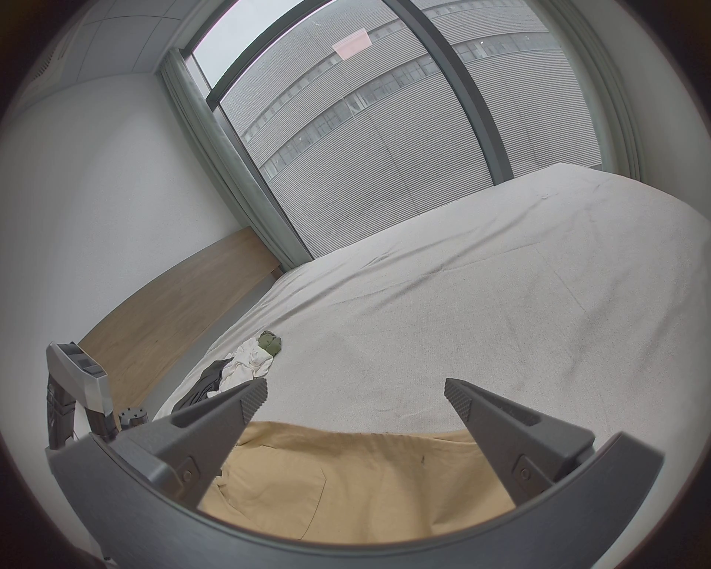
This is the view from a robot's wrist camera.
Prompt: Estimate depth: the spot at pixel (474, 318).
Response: 0.270 meters.

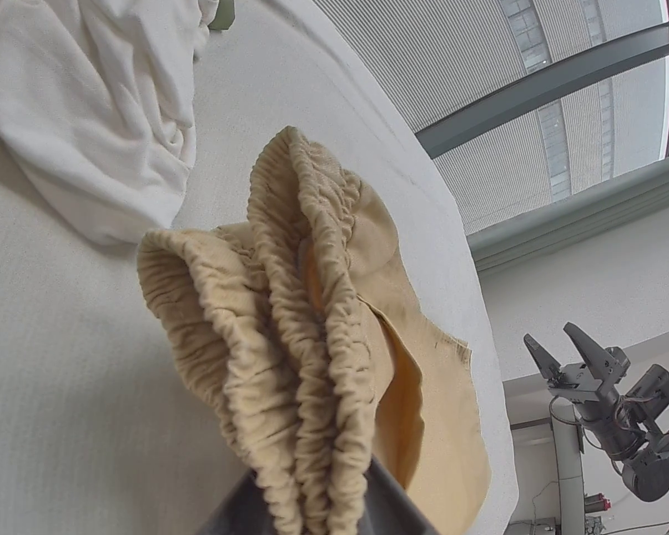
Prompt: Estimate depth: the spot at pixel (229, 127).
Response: 0.188 meters.

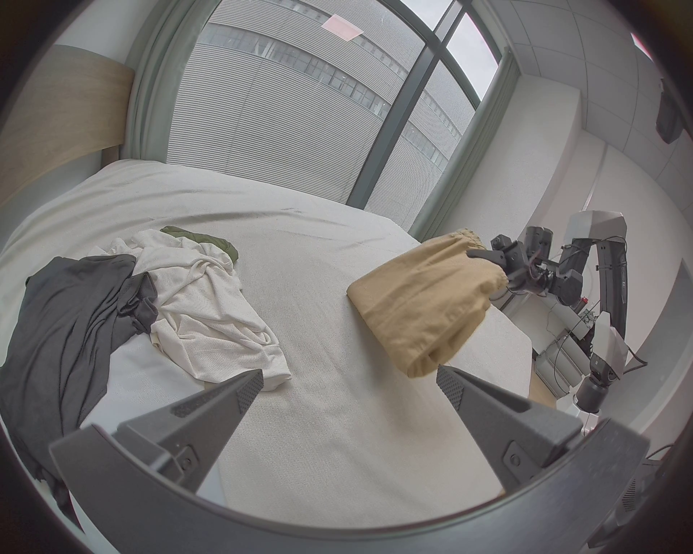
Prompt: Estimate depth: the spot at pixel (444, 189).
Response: 1.576 meters.

